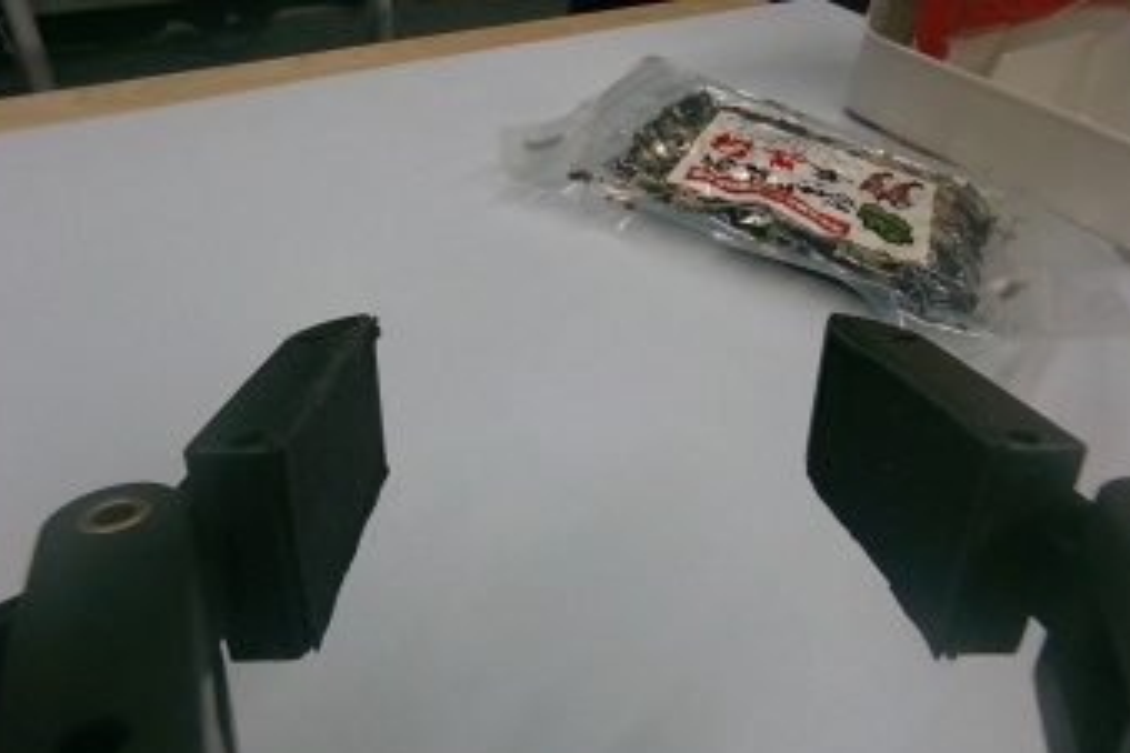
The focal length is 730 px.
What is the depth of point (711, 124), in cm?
38.4
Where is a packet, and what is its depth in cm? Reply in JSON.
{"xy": [685, 148], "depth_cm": 35.8}
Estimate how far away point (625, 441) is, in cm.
23.5
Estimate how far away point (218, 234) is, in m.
0.28
